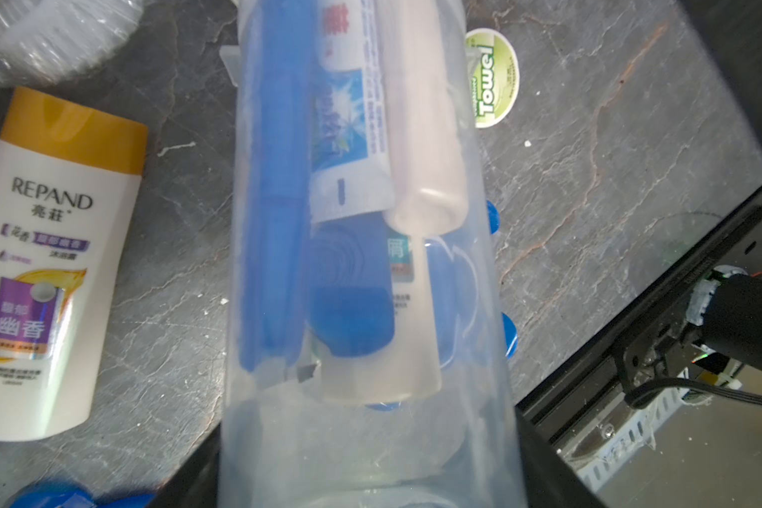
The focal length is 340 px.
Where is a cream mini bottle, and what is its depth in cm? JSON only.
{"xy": [69, 152], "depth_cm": 11.3}
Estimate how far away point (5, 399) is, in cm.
11.9
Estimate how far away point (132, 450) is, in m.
0.161
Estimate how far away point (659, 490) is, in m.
0.324
